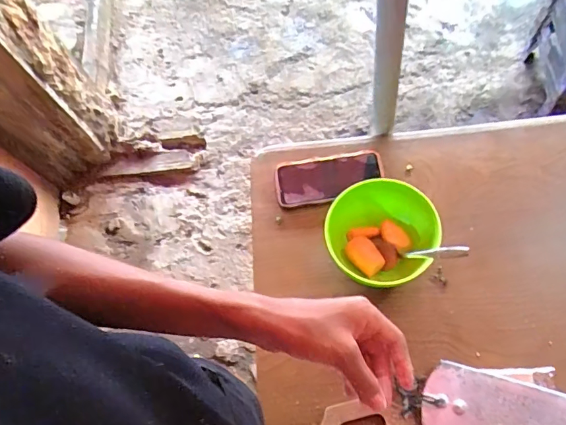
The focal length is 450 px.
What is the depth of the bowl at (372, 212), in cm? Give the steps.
Edges: (323, 231), (442, 231)
Real size parallel to the image plane ≈ 16.9 cm
Apparent size = 442 - 323 = 119 px
Depth = focal length × real size / apparent size = 450 × 16.9 / 119 = 63.9 cm
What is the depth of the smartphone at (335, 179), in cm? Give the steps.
Edges: (276, 189), (382, 172)
Real size parallel to the image plane ≈ 17.2 cm
Apparent size = √((382 - 276)² + (189 - 172)²) = 107 px
Depth = focal length × real size / apparent size = 450 × 17.2 / 107 = 72.3 cm
